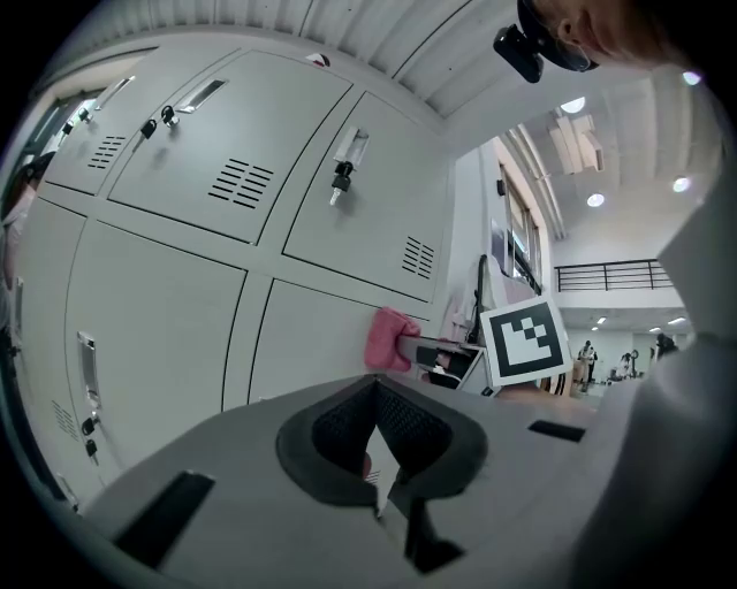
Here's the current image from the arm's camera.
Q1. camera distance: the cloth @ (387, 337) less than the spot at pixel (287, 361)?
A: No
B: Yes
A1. A

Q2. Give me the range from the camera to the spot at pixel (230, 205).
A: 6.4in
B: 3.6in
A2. A

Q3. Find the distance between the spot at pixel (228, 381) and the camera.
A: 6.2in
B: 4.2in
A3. A

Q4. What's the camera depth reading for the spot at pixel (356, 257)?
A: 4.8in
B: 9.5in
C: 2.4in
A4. B

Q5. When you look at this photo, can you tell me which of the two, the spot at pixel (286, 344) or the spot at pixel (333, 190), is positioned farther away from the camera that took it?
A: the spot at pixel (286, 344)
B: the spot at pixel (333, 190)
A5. B

